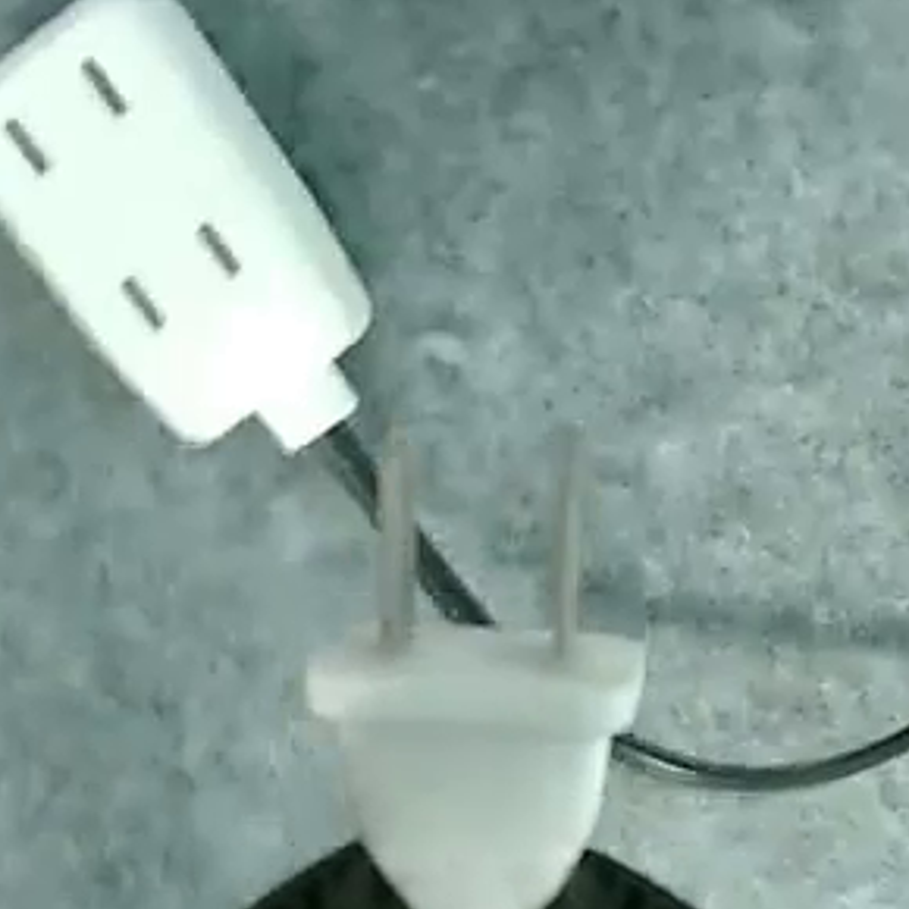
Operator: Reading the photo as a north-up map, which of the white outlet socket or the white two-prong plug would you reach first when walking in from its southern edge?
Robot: the white two-prong plug
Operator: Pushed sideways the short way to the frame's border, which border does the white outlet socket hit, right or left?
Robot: left
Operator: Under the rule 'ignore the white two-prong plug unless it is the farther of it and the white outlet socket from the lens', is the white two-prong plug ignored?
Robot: yes
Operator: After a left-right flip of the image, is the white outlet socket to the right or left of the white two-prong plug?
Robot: right
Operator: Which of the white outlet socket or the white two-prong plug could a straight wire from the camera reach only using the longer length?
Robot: the white outlet socket
